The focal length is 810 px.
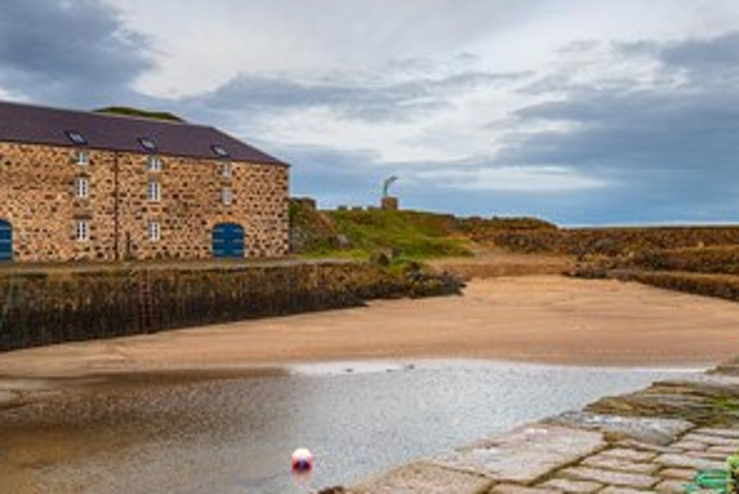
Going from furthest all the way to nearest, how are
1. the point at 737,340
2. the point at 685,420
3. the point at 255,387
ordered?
the point at 737,340, the point at 255,387, the point at 685,420

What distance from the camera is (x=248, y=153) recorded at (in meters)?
39.1

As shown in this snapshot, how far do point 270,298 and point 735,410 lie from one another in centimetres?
2002

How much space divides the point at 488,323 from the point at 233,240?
56.5 ft

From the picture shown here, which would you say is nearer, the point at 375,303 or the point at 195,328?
the point at 195,328

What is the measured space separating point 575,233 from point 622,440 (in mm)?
40398

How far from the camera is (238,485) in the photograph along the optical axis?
869 centimetres

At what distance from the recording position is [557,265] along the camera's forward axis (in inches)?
1620

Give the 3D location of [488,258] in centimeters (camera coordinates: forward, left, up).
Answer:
(4506, -679, -66)

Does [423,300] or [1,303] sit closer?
[1,303]

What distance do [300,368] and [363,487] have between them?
11.2 meters

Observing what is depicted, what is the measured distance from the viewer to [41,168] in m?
32.3

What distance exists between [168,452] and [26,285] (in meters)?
12.9

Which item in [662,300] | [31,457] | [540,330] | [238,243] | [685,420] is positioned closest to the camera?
[685,420]

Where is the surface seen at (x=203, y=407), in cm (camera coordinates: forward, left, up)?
(1319, 257, -256)

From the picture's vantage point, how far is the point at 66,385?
16.0m

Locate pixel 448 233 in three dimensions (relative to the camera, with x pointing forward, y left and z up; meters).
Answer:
(53.48, -5.37, 0.88)

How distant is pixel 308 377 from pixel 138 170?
71.3 ft

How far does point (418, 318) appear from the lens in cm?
2552

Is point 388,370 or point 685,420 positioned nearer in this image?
point 685,420

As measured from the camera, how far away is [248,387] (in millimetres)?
14892

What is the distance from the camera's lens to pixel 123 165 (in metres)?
34.6

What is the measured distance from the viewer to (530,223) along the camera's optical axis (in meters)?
54.4
